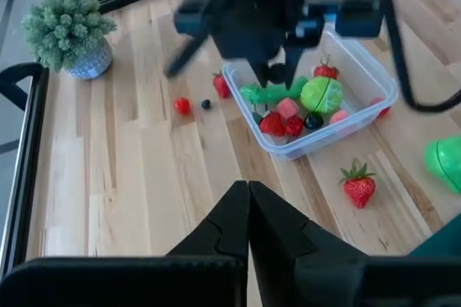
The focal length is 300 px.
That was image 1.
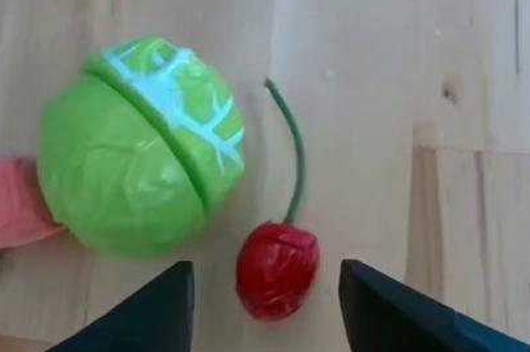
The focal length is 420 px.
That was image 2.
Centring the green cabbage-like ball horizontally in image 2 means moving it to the right.
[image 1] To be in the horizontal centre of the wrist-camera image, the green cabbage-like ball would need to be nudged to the left.
